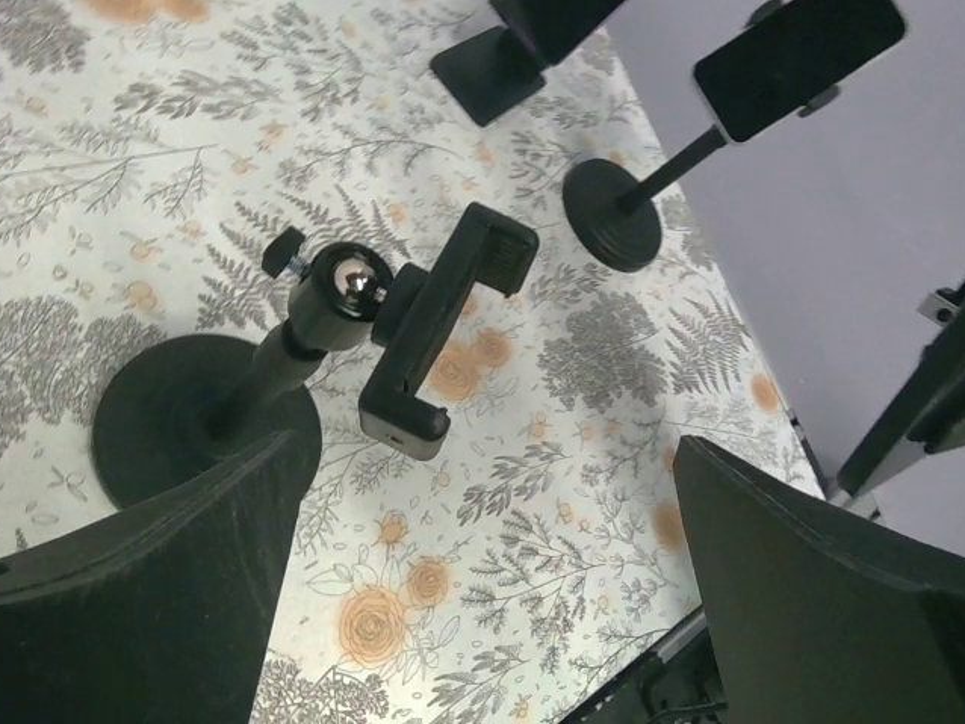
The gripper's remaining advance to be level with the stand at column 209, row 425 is 0.112 m.
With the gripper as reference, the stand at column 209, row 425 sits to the left.
